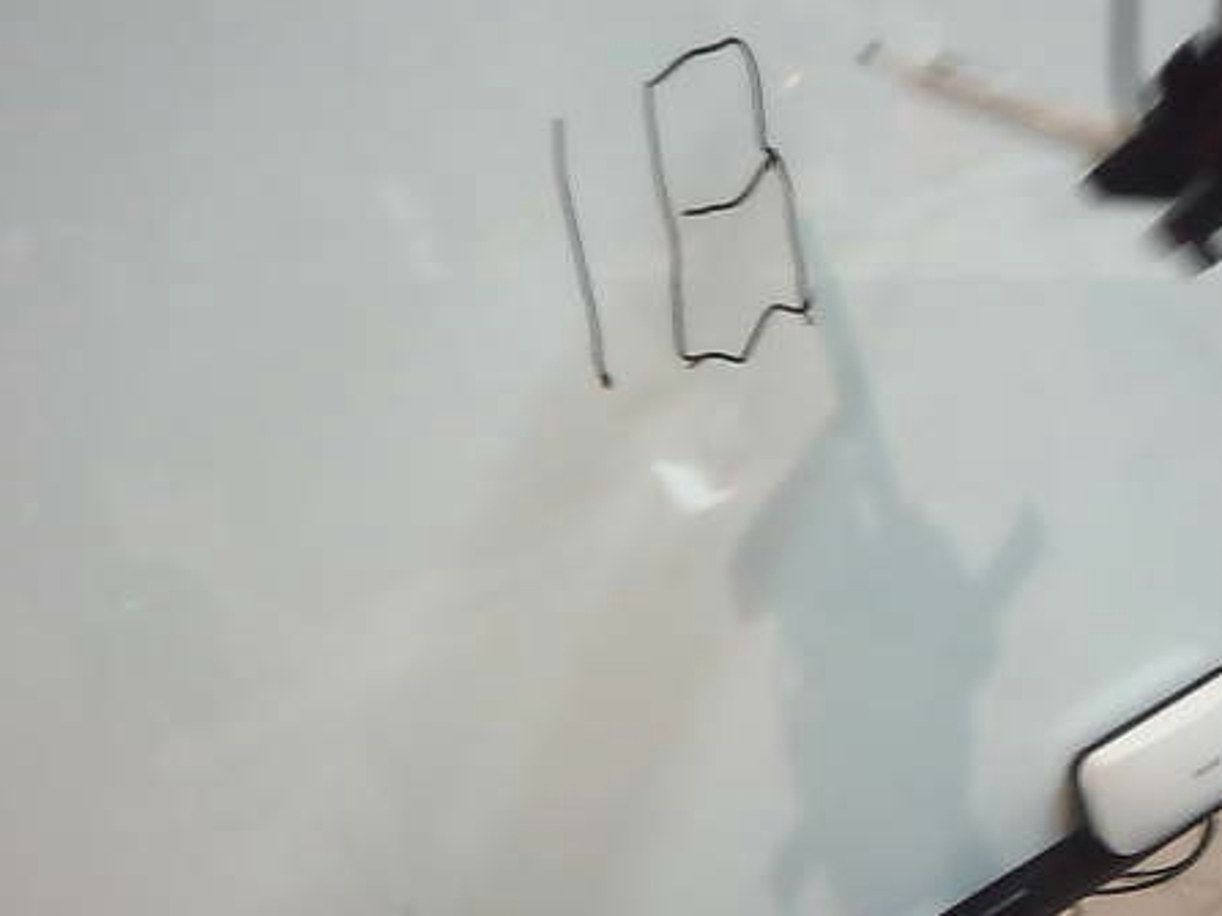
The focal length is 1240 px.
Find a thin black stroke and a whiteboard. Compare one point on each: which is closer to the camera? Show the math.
Thin black stroke: pixel (775, 162), depth ~ 54.0 cm
Whiteboard: pixel (233, 600), depth ~ 49.0 cm
Compare the depths: 49.0 < 54.0
Answer: whiteboard
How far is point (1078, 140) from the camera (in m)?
0.448
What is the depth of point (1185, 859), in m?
1.610
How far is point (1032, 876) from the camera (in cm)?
67.4
